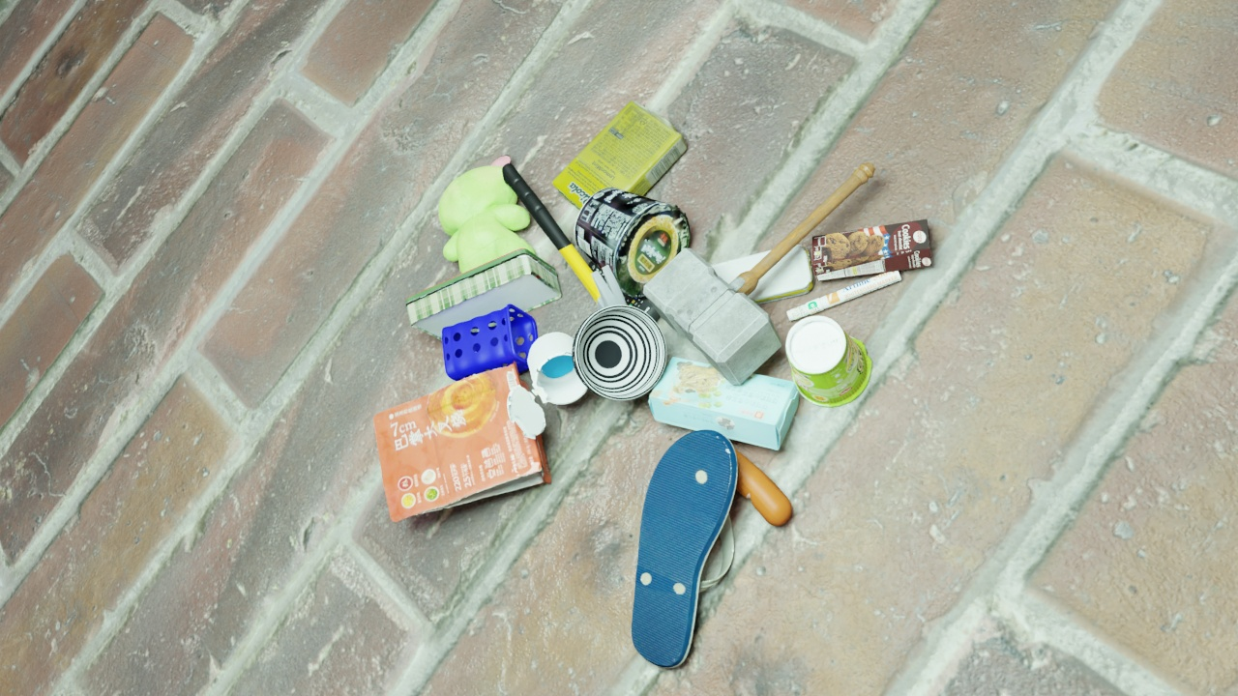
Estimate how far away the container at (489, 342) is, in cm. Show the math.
Edge pixels: (441, 337), (537, 337)
Actual size ~ 13.8 cm
Size in pixels = 537 - 441 = 96 px
Focal length ~ 890 px
Depth = focal length * actual size / size in pixels = 890 * 13.8 / 96 = 127.9 cm
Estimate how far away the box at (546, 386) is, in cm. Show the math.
Edge pixels: (507, 404), (573, 344)
Actual size ~ 11.9 cm
Size in pixels = sqrt((573 - 507)**2 + (404 - 344)**2) = 89 px
Depth = focal length * actual size / size in pixels = 890 * 11.9 / 89 = 119.0 cm
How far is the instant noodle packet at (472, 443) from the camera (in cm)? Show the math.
Edge pixels: (382, 479), (540, 438)
Actual size ~ 22.3 cm
Size in pixels = sqrt((540 - 382)**2 + (479 - 438)**2) = 163 px
Depth = focal length * actual size / size in pixels = 890 * 22.3 / 163 = 121.8 cm
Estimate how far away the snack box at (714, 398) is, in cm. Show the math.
Edge pixels: (653, 387), (792, 421)
Actual size ~ 18.0 cm
Size in pixels = sqrt((792 - 653)**2 + (421 - 387)**2) = 143 px
Depth = focal length * actual size / size in pixels = 890 * 18.0 / 143 = 112.0 cm
